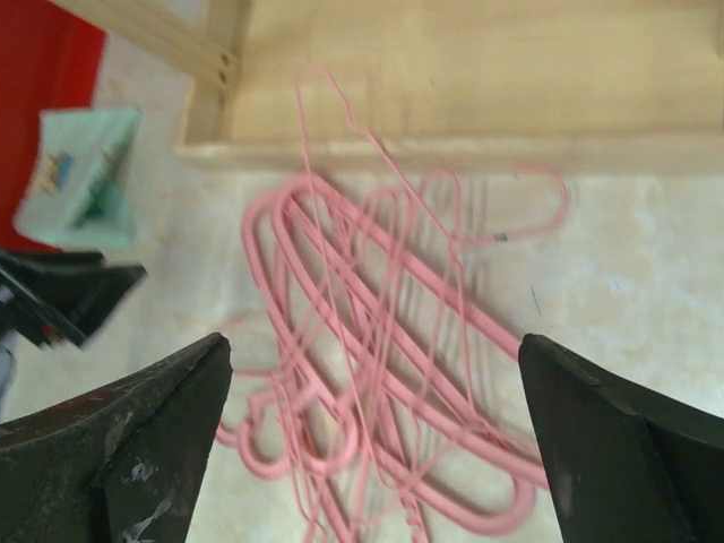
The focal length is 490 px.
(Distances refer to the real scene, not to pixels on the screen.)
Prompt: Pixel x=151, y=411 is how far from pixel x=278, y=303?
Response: ~44.4 cm

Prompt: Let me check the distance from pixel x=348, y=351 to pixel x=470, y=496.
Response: Estimated: 17.2 cm.

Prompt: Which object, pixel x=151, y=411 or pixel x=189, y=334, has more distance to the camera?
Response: Pixel x=189, y=334 lies farther out.

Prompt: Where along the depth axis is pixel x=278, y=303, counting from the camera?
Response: Around 54.0 cm.

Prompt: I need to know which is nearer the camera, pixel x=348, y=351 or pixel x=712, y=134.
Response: It looks like pixel x=712, y=134 is nearer.

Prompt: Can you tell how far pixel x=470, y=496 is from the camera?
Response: Maybe 42.0 cm.

